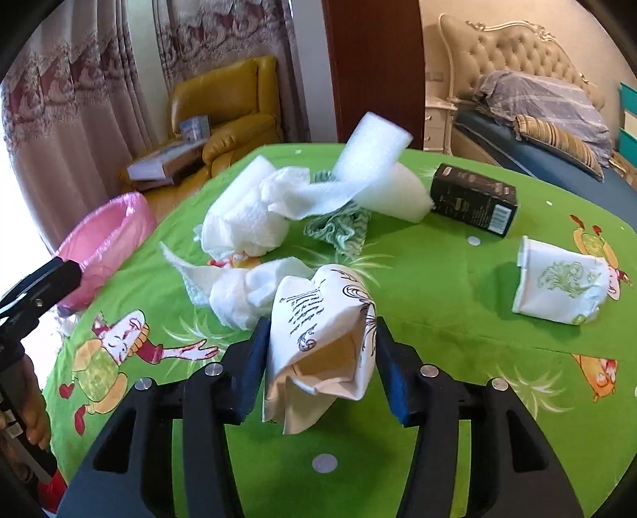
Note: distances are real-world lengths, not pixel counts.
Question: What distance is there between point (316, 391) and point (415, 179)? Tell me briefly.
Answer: Approximately 16.6 cm.

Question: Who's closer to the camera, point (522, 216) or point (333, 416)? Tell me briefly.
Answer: Point (333, 416).

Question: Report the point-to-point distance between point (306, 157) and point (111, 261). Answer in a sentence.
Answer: It's about 31.9 cm.

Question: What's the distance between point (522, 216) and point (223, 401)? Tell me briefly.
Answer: Around 30.7 cm, point to point.

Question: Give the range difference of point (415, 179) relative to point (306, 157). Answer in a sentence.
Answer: That's about -18.0 cm.

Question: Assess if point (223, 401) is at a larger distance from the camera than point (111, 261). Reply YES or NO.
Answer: NO

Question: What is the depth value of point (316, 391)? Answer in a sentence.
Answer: Its depth is about 8.5 cm.

